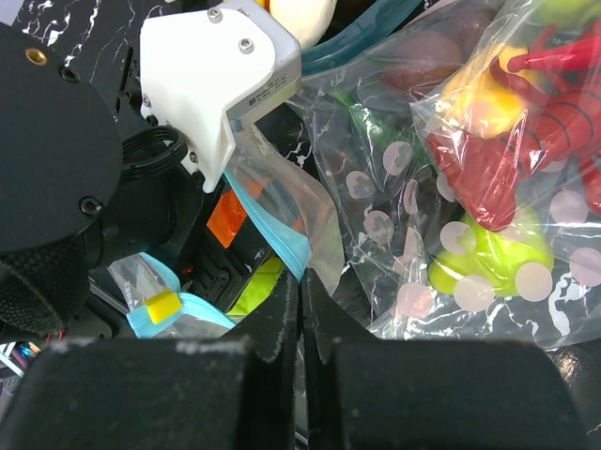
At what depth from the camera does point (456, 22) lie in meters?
0.30

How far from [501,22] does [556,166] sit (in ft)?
0.36

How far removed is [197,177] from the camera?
0.540 ft

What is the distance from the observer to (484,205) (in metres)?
0.24

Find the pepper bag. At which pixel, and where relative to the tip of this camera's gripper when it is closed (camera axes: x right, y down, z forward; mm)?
(507,158), offset (133, -65, 87)

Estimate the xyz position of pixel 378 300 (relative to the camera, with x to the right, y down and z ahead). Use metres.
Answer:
(0.067, 0.065, 0.332)

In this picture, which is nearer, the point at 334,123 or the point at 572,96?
the point at 572,96

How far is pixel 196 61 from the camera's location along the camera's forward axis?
0.458ft

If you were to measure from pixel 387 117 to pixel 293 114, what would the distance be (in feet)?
0.40

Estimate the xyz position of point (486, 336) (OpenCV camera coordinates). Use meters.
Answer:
(0.155, 0.091, 0.310)

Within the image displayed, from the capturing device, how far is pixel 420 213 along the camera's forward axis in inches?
10.70

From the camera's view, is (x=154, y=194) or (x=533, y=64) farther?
(x=533, y=64)

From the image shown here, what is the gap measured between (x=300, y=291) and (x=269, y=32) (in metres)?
0.10

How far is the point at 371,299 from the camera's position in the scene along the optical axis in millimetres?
335

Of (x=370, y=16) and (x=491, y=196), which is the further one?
(x=370, y=16)

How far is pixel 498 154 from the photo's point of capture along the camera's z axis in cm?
23.9

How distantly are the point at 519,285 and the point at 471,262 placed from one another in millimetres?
33

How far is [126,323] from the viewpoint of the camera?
15.50 inches
